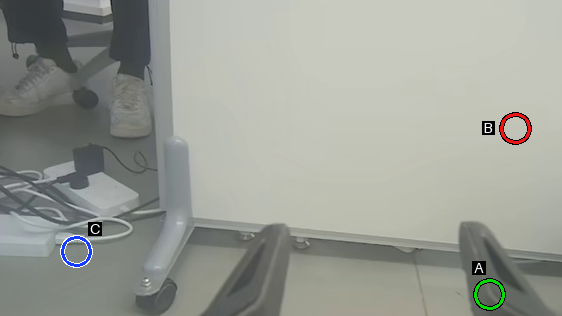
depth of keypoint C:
35.4 inches.
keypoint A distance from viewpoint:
2.6 inches.
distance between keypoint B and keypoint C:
34.3 inches.
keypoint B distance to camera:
28.3 inches.
